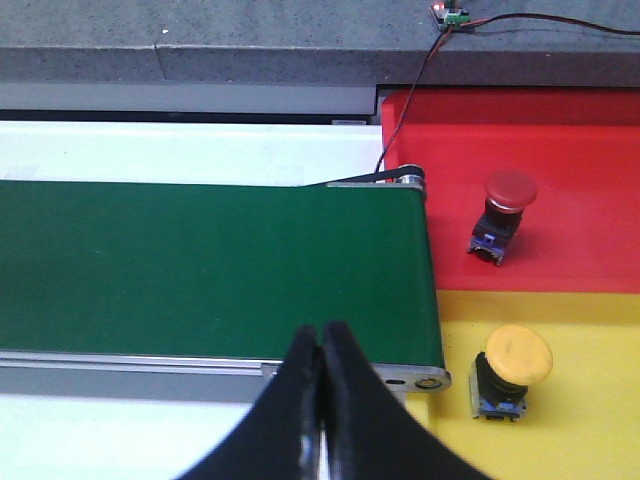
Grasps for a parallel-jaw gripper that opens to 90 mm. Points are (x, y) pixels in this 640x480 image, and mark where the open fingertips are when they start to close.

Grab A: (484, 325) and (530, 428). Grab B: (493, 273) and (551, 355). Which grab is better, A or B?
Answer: A

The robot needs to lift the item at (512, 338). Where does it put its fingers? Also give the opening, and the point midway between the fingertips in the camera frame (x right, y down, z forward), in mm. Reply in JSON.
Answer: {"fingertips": [[463, 344], [552, 403]], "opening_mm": 61, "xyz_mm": [120, 92, 315]}

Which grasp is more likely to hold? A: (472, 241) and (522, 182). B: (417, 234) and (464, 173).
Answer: A

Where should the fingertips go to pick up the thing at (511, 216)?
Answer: [[464, 199], [540, 224]]

